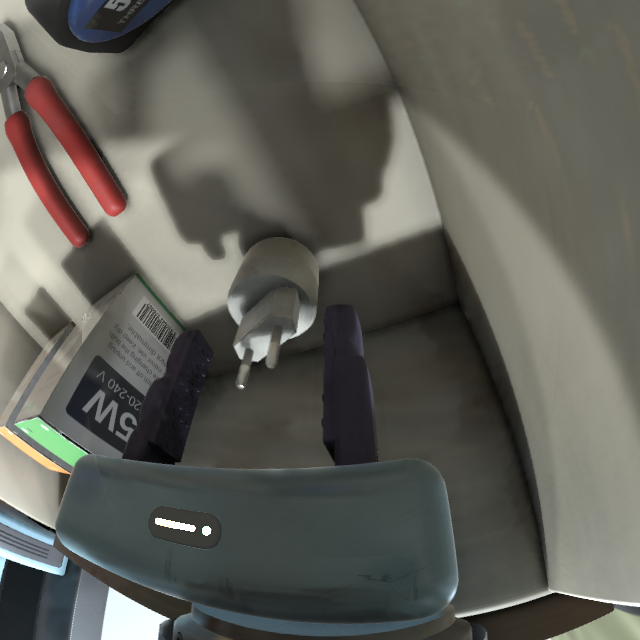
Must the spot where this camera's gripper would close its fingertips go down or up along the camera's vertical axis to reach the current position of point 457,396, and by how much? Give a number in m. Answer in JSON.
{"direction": "down", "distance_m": 0.036}

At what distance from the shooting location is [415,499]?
1.76 inches

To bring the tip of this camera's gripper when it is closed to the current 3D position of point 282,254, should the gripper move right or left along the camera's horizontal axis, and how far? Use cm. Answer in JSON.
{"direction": "left", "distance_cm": 1.9}

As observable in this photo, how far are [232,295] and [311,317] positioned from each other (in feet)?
0.119

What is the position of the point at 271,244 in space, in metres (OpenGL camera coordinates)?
(-0.023, 0.035, -0.138)

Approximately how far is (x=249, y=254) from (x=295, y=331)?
4.9cm

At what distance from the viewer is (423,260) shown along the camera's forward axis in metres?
0.157

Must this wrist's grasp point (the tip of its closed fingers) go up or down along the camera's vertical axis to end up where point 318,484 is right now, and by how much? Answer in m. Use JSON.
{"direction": "down", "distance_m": 0.030}

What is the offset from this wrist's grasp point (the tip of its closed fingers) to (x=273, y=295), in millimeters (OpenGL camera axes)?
(-21, 10, 0)

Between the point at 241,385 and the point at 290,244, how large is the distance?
0.229ft

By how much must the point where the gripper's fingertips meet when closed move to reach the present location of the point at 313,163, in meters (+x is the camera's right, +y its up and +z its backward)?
(-0.006, 0.072, -0.007)

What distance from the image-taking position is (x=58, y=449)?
0.112 meters

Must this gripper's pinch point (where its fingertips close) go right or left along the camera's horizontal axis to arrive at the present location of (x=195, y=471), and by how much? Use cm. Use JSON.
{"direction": "left", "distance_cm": 3.1}

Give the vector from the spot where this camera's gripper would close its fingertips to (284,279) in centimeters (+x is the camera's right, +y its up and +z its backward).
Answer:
(-1.7, 1.7, -0.4)

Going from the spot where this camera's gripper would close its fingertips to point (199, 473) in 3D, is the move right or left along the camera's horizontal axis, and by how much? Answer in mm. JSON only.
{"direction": "left", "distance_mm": 30}

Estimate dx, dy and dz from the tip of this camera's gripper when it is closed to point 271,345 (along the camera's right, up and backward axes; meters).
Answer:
(-0.020, -0.008, 0.014)

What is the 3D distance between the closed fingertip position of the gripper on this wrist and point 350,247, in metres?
0.054

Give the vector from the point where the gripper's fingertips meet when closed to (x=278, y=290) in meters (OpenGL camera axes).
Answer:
(-0.020, 0.013, -0.003)

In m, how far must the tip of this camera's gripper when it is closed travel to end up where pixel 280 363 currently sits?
0.100

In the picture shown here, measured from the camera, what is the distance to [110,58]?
3.23 inches
